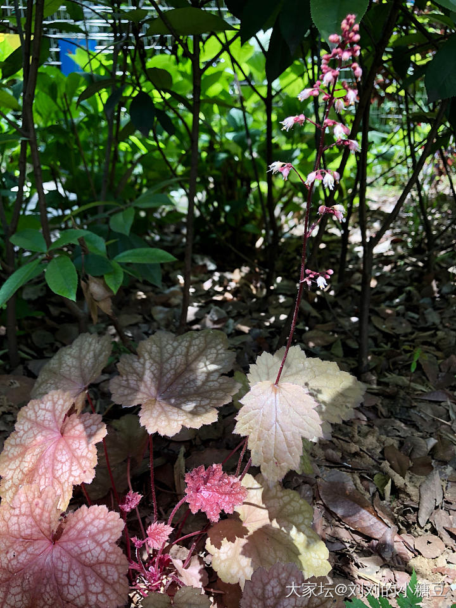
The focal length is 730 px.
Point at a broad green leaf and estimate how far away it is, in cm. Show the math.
Position in the image: (188, 23)
Endpoints: (150, 24), (231, 25)
Span in the image = √((231 - 150)² + (25 - 24)²) = 81 px
True span ≈ 11.0 cm
Distance = focal length · true span / span in the image = 730 · 11.0 / 81 = 99.1 cm
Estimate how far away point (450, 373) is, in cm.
128.6
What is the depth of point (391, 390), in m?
1.255
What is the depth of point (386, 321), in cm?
145.0
